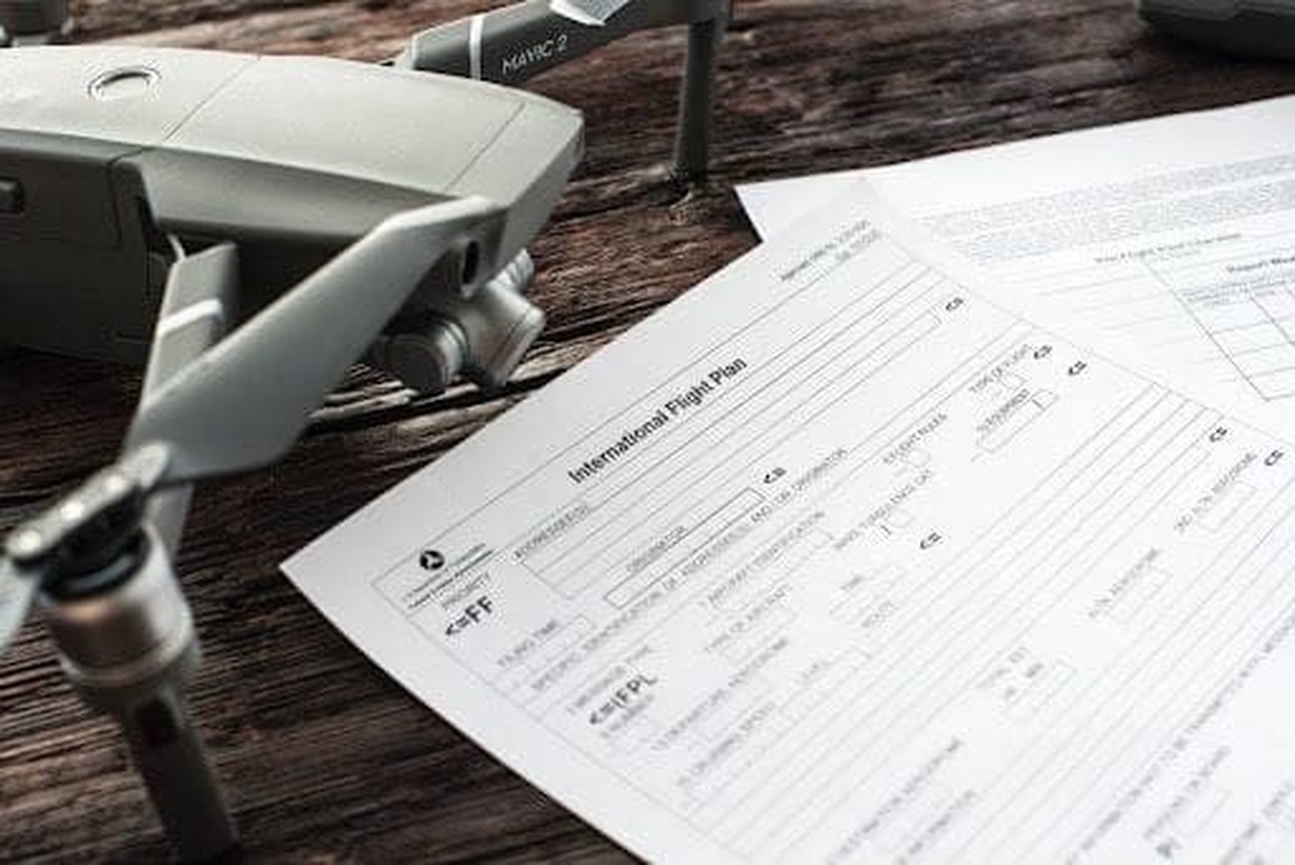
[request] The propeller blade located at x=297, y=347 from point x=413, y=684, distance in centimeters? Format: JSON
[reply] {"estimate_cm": 9.1}
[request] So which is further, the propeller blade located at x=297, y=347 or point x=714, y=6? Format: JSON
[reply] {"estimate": "point x=714, y=6"}
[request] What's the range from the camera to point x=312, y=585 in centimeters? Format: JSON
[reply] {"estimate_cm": 58.3}
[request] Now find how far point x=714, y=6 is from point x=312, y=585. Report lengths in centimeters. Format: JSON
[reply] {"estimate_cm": 21.4}
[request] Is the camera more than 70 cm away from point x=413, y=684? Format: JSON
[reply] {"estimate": false}
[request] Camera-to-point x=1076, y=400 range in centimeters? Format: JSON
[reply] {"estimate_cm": 62.3}
